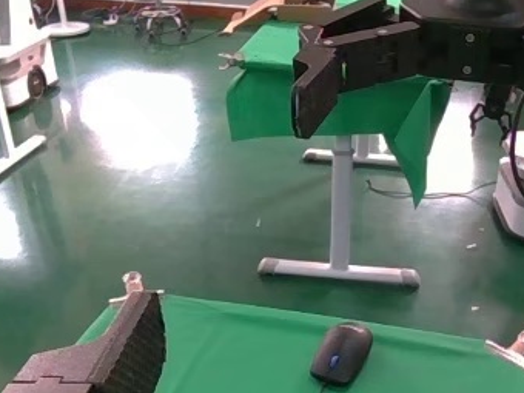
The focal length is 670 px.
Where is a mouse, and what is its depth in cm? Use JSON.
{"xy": [342, 352], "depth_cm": 86.3}
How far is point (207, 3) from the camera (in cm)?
523.7
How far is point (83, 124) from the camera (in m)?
3.29
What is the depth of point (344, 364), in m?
0.84
